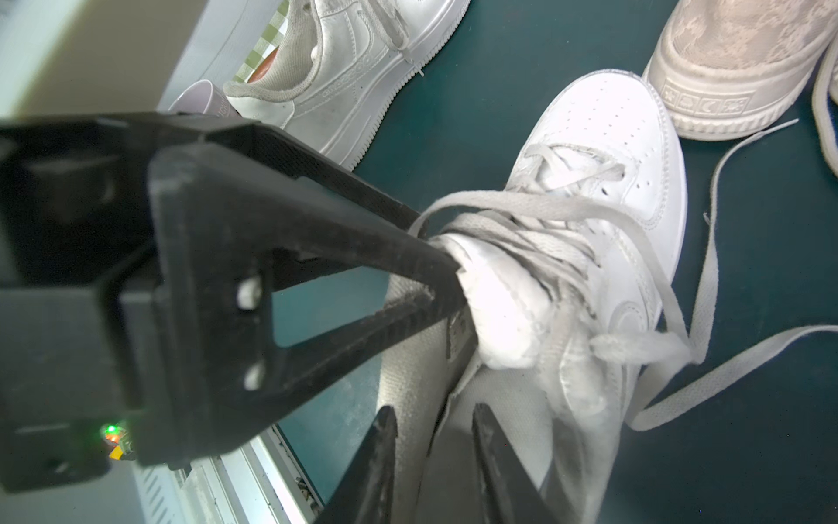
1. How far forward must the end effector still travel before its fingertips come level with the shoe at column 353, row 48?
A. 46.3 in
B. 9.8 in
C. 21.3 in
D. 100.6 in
B
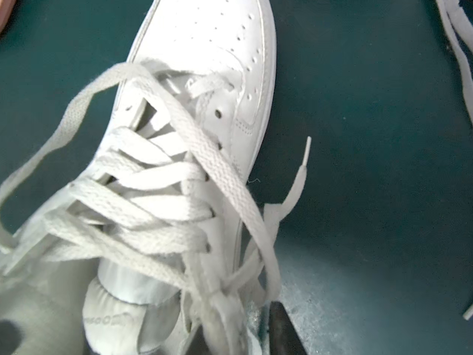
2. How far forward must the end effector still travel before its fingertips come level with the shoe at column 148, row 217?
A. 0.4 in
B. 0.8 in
B
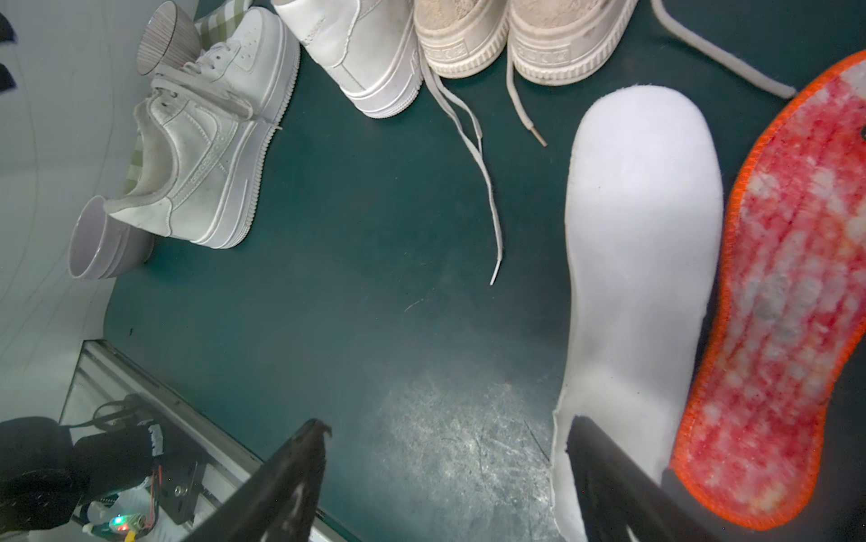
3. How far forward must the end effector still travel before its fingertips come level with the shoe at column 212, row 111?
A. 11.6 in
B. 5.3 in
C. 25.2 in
A
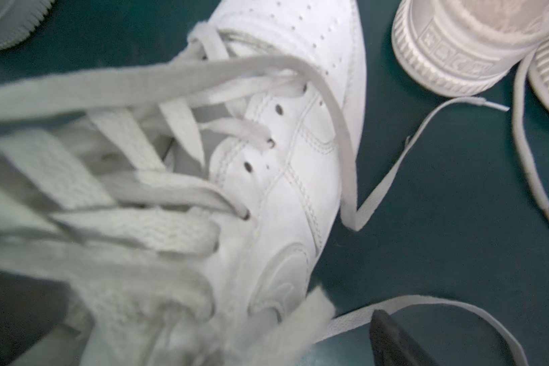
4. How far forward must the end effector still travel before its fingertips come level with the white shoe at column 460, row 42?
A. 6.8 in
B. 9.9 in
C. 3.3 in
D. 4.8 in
C
